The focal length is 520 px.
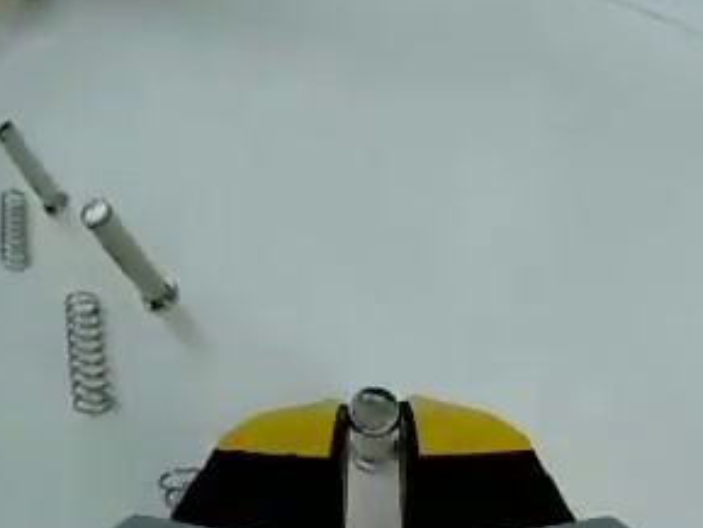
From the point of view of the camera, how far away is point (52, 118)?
0.309 m

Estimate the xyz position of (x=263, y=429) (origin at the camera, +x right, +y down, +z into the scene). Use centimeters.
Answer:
(-1.8, 3.4, 10.2)

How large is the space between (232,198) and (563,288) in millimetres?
152

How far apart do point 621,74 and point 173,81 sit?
0.279m

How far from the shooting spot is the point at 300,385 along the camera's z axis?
181mm

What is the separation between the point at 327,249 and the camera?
21.4 centimetres

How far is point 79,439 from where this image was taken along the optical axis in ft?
0.576

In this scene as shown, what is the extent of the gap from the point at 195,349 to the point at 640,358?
0.166m

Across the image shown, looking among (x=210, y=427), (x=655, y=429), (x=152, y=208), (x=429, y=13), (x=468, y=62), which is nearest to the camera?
(x=655, y=429)

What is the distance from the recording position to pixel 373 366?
0.182 m

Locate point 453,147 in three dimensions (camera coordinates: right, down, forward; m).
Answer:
(0.049, -0.055, 0.237)

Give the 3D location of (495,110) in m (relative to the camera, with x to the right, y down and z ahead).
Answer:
(0.074, -0.077, 0.249)

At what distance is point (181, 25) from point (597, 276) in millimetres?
345

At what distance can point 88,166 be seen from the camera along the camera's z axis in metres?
0.271

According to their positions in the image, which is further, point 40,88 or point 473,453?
point 40,88

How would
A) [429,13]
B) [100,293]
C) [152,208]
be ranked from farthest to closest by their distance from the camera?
[429,13] > [152,208] > [100,293]

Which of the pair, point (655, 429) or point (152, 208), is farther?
point (152, 208)

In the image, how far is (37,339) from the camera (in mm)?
205

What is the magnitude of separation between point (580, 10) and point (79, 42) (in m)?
0.406

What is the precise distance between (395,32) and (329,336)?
0.210 metres

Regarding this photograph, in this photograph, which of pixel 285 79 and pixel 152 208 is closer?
pixel 152 208

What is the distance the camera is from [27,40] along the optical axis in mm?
411

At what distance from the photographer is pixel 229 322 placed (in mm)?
200
